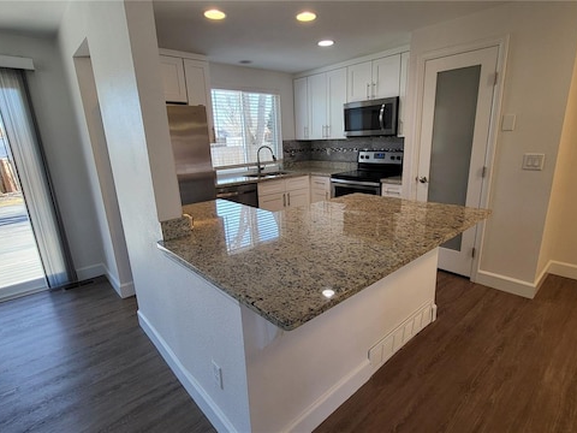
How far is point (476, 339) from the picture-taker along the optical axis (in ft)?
6.56

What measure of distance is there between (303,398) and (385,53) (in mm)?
3466

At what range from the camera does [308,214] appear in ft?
6.02

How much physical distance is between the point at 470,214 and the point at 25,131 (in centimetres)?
365

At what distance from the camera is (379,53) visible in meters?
3.39

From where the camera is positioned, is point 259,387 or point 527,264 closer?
point 259,387

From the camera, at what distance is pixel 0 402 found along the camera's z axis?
1.79 meters

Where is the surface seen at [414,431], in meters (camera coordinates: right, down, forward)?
(0.61, 1.04, 1.43)

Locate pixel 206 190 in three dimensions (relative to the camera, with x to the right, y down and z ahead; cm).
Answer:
(-83, -27, 311)

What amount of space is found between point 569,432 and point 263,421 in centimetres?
144

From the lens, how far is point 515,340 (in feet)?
6.44

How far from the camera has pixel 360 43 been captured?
121 inches

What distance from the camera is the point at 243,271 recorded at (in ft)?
3.67

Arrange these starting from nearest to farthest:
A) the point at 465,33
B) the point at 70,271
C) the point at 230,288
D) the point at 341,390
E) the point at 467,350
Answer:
the point at 230,288, the point at 341,390, the point at 467,350, the point at 465,33, the point at 70,271

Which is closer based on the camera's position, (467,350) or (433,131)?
(467,350)

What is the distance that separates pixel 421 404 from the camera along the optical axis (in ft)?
5.12

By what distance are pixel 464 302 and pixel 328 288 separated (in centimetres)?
205

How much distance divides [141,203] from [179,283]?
50cm

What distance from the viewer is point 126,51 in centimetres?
139

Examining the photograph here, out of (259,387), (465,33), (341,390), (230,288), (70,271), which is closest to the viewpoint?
(230,288)

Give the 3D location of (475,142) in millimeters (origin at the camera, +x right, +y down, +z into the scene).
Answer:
(1616, -638, 2513)

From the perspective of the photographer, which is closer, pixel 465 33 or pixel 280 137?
pixel 465 33

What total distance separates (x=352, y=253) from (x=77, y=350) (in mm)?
2127
